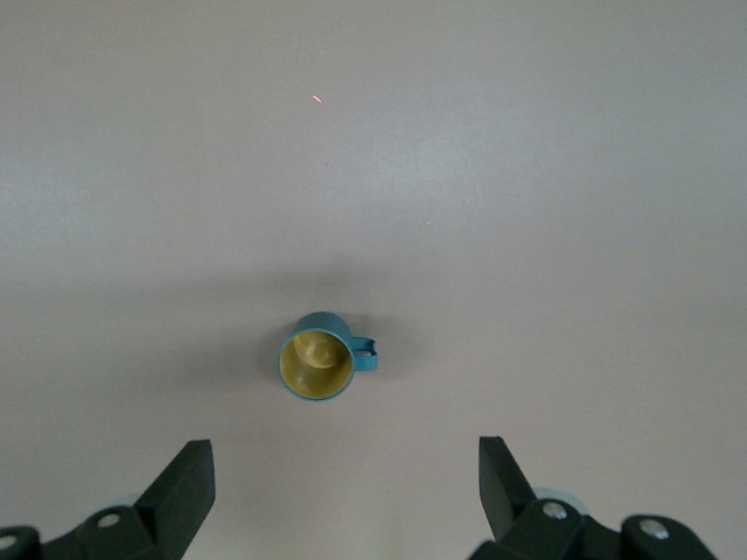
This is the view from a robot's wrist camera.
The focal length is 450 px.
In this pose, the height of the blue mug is 8.9 centimeters.
